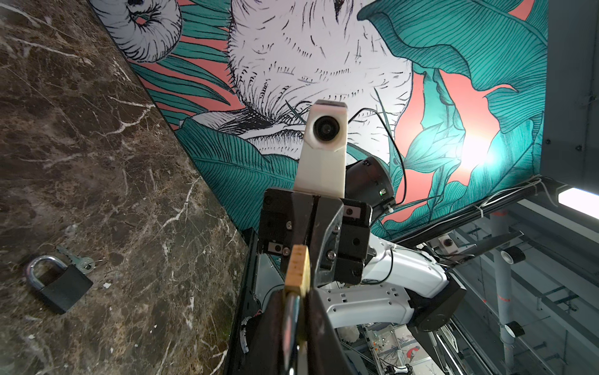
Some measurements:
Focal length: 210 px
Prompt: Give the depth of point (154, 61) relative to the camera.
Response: The camera is 51.2 centimetres from point (154, 61).

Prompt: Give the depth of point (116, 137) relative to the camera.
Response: The camera is 33.5 centimetres from point (116, 137).

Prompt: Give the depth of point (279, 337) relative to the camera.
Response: The camera is 6.7 centimetres from point (279, 337).

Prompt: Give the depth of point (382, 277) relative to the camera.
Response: The camera is 31.6 centimetres from point (382, 277).

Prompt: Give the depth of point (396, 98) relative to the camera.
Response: The camera is 57.3 centimetres from point (396, 98).

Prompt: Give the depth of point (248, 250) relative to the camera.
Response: The camera is 60.3 centimetres from point (248, 250).

